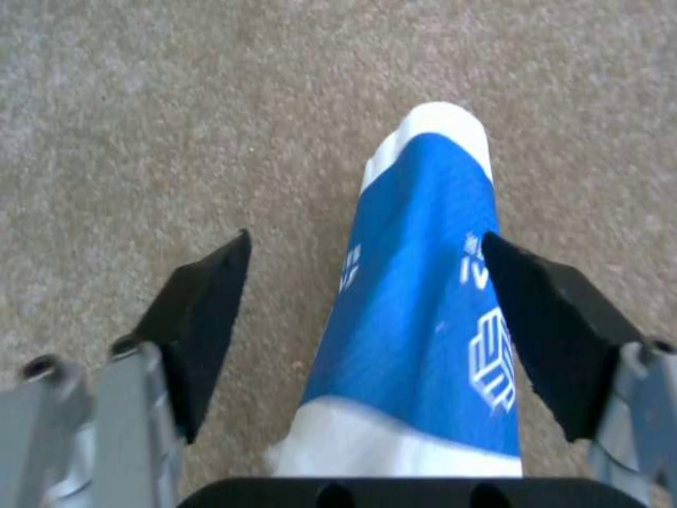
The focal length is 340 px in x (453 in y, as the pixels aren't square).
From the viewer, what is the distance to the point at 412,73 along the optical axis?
0.699 ft

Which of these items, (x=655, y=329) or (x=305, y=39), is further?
(x=305, y=39)

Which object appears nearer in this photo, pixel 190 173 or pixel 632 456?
pixel 632 456

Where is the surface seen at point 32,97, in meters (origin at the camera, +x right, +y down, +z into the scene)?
(-0.204, -0.077, 0.225)

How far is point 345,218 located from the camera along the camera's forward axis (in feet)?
0.610

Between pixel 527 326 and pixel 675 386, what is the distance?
38 mm

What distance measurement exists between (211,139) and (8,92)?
150mm

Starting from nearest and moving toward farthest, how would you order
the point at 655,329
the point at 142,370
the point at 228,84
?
the point at 142,370 < the point at 655,329 < the point at 228,84

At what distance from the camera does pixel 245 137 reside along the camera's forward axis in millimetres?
202

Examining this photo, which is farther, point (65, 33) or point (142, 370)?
point (65, 33)

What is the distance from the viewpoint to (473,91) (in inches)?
8.14

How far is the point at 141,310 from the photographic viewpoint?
177 millimetres

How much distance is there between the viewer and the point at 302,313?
0.564 ft

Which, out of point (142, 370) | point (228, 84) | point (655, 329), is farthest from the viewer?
point (228, 84)

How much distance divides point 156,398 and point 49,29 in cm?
27.7

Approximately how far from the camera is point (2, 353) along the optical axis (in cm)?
17.4

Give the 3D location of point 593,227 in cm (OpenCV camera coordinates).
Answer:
(13.4, -1.0, 17.7)

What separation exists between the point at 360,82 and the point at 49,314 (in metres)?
0.200

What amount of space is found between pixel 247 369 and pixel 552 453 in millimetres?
142

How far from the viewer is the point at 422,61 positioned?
216mm

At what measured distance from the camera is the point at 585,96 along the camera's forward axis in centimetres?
20.2

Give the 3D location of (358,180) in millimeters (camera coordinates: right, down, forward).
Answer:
(11, -30, 192)

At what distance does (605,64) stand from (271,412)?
0.815ft
